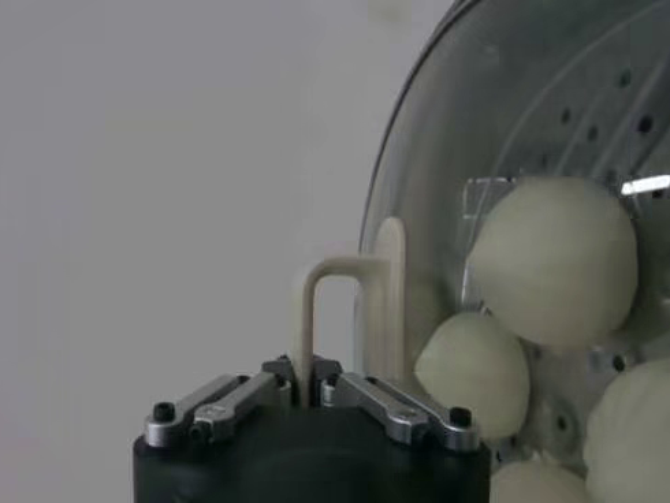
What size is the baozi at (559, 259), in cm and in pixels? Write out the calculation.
Actual size ≈ 7.2 cm
Edges: (523, 337), (594, 185)
Size in the image = √((594 - 523)² + (337 - 185)²) = 168 px
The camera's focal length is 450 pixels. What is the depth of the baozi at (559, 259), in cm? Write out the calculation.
Depth = focal length × actual size / size in the image = 450 × 7.2 / 168 = 19.3 cm
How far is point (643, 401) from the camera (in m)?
0.137
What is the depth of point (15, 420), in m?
0.492
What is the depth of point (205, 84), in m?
0.513
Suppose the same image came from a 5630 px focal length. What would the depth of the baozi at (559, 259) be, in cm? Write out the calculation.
Depth = focal length × actual size / size in the image = 5630 × 7.2 / 168 = 241.3 cm
